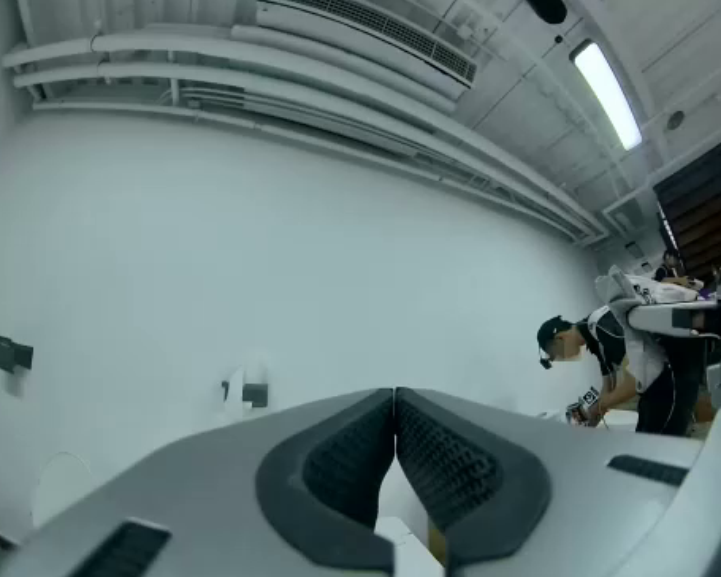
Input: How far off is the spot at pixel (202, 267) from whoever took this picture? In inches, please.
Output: About 40.2 in.
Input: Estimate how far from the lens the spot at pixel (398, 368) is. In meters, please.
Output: The spot at pixel (398, 368) sits about 1.173 m away.
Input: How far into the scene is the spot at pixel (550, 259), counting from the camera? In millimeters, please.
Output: Around 1954 mm.
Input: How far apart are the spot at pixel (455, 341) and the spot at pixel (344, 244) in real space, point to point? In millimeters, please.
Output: They're about 843 mm apart.
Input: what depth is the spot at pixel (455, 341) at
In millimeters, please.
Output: Somewhere near 1316 mm.
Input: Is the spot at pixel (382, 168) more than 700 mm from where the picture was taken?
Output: yes
